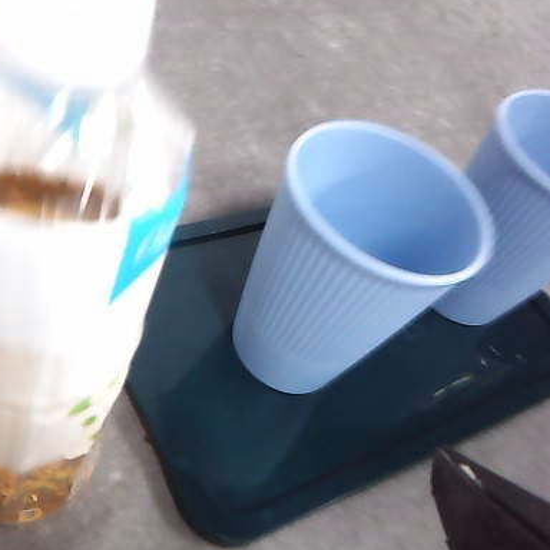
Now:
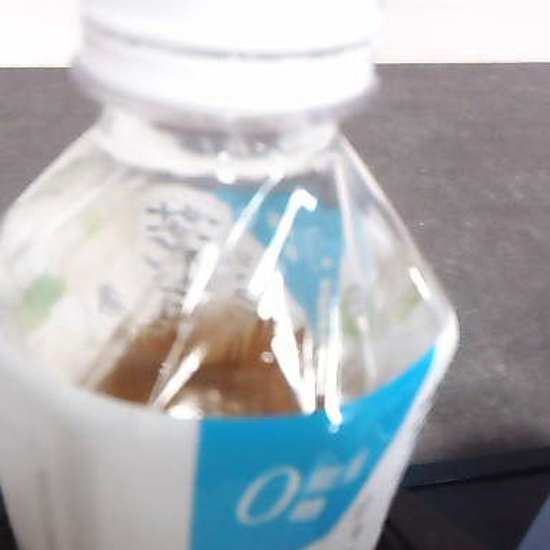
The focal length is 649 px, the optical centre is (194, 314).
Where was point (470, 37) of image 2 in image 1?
out of view
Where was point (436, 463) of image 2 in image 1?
[203, 221]
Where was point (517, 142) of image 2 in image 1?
out of view
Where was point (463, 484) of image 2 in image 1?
[223, 237]
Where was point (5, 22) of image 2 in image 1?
out of view
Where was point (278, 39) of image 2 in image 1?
out of view
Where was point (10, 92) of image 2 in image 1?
out of view
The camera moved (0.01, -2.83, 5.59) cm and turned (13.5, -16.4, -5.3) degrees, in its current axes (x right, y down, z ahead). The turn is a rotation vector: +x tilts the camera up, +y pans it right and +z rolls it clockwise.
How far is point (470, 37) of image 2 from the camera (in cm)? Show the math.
Same point in image 1: out of view, so can't triangulate
Estimated depth ~ 63.6 cm
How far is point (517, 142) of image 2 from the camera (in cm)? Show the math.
Same point in image 1: out of view, so can't triangulate
Estimated depth ~ 54.2 cm
